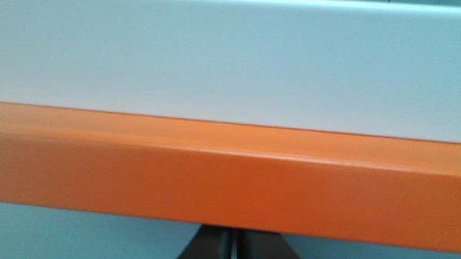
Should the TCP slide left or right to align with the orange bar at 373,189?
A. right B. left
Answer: A. right
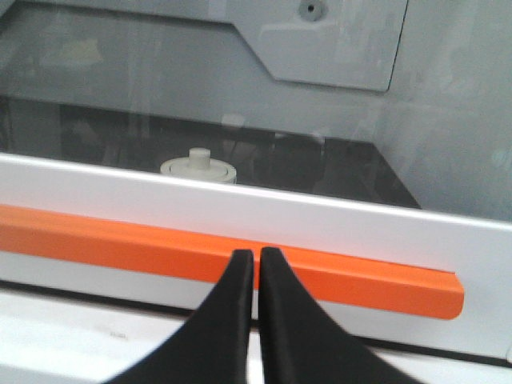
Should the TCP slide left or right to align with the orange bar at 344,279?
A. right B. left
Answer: A. right
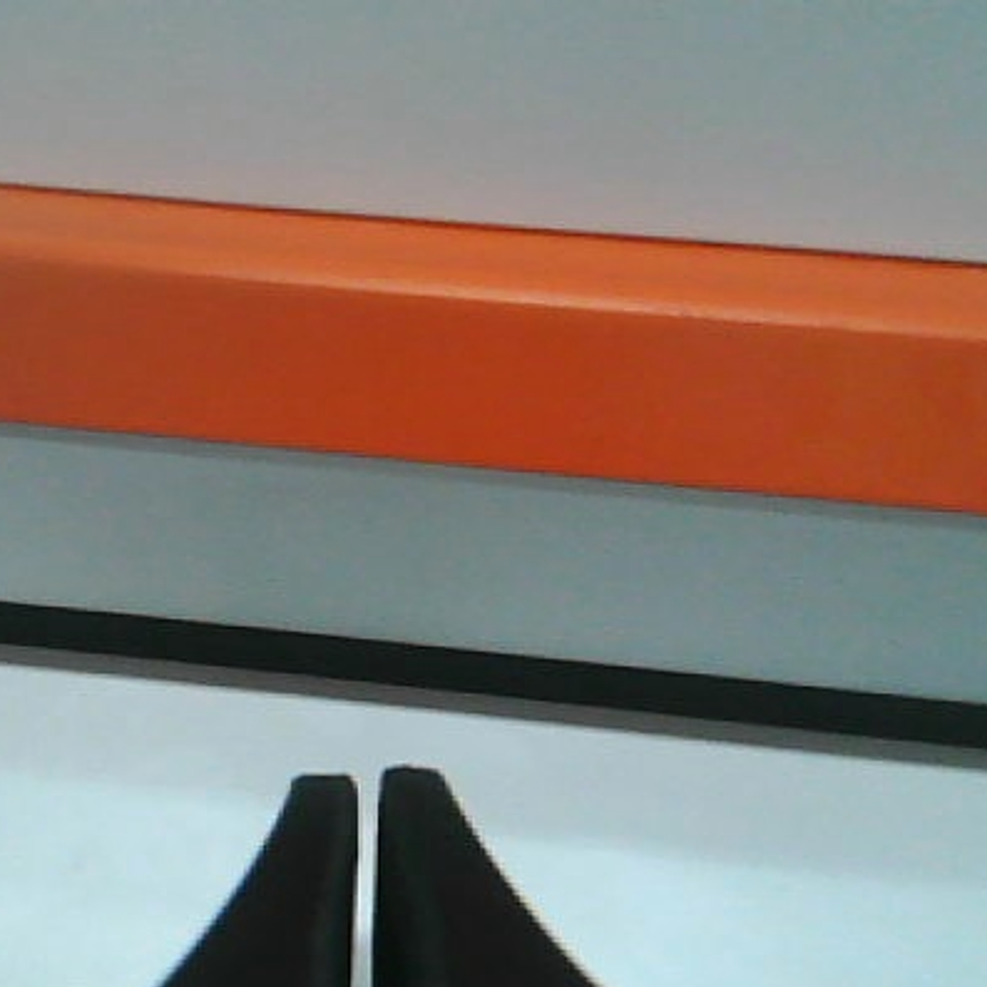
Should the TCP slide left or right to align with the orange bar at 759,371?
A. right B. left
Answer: A. right
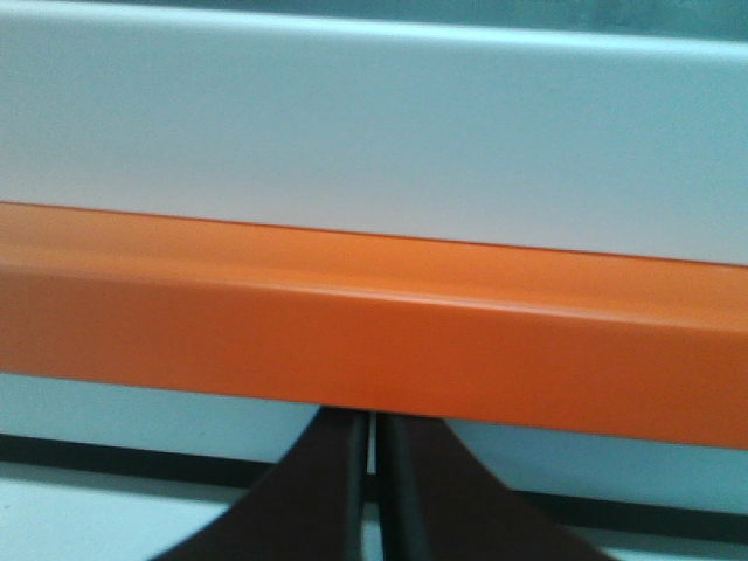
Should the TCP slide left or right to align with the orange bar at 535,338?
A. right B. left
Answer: A. right
